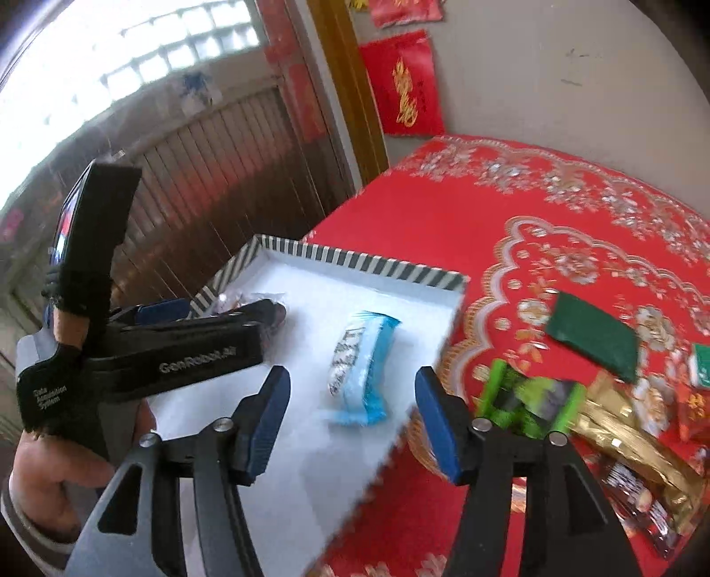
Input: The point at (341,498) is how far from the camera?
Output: 0.131 metres
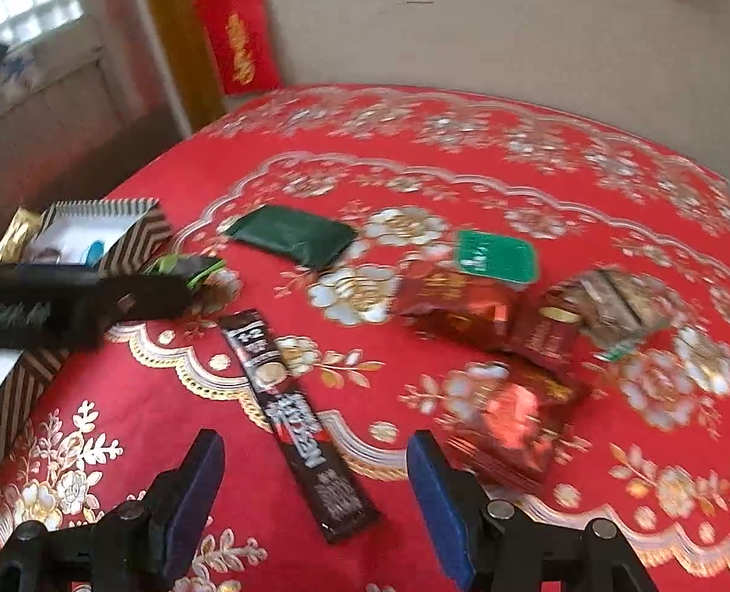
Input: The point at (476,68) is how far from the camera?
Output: 0.511 metres
